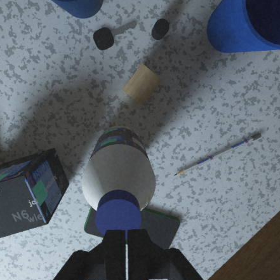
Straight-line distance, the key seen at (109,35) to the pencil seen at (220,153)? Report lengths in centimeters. Best guess: 22.0cm.
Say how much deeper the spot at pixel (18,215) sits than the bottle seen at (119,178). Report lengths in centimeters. 5.2cm, approximately.
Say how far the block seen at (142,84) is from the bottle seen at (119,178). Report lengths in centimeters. Looks like 13.0cm.
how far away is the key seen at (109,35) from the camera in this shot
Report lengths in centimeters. It's roughly 26.1cm from the lens.
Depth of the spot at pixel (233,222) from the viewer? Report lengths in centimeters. Approximately 34.6cm.
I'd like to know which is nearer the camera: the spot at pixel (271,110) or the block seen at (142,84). The block seen at (142,84).
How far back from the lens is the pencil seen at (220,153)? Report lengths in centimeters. Approximately 30.8cm.
